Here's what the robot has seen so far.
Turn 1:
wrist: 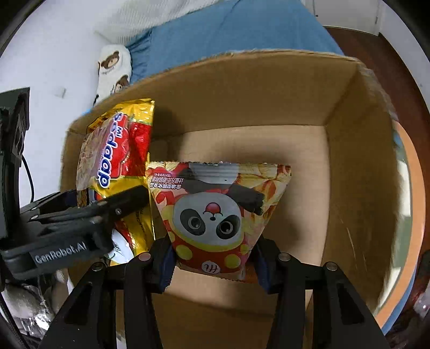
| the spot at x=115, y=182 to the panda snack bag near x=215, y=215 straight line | 3.8 inches. |
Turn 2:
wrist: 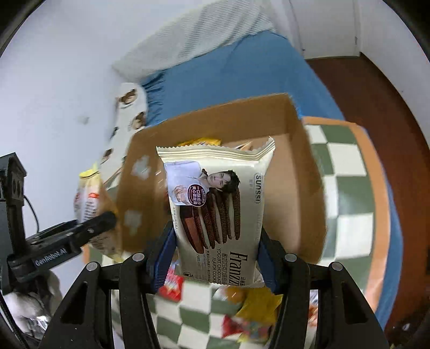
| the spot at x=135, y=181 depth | 13.2 inches. |
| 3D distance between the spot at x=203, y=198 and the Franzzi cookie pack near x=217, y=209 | 0.4 inches. |
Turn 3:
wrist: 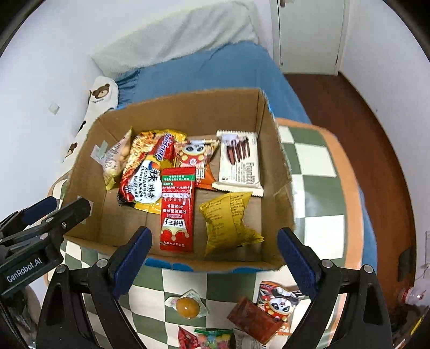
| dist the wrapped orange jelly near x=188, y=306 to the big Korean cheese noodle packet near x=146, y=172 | 9.8 inches. |
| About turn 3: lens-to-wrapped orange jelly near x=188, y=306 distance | 8.8 inches. |
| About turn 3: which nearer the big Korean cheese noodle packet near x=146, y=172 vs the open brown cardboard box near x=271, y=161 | The open brown cardboard box. |
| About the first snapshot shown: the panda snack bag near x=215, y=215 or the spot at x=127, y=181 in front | The panda snack bag near x=215, y=215. |
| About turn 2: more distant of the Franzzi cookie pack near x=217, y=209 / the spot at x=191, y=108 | The spot at x=191, y=108. |
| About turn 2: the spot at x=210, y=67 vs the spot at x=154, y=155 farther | The spot at x=210, y=67. |
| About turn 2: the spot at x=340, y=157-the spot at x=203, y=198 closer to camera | The spot at x=203, y=198. |
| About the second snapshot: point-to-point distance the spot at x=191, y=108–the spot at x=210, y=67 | 15.4 inches. |
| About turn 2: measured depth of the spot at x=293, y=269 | 2.6 inches. |
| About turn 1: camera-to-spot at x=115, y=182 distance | 4.8 inches. |
